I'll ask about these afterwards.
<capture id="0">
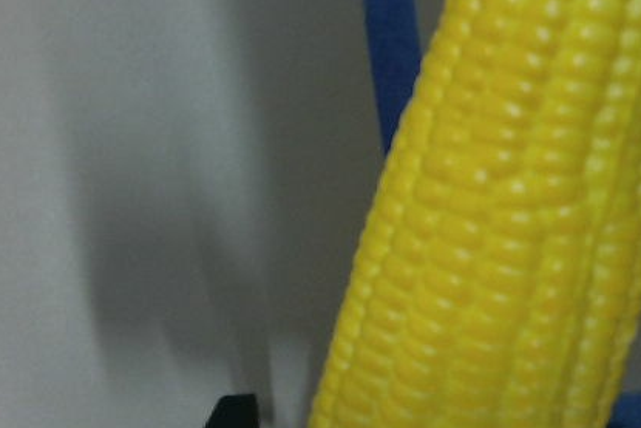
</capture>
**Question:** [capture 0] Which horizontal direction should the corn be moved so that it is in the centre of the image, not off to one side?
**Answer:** Left

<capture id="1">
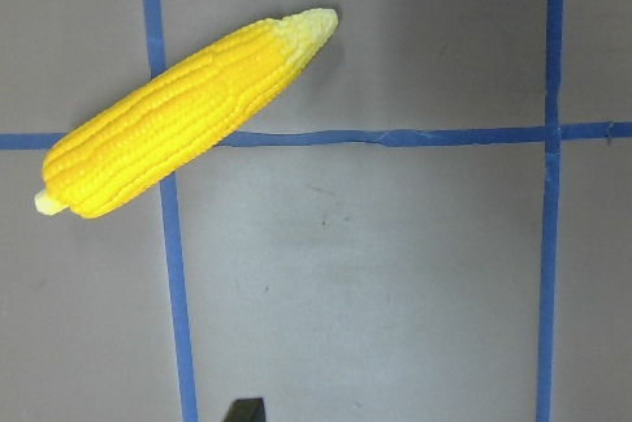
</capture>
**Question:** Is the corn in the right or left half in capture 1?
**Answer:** Left

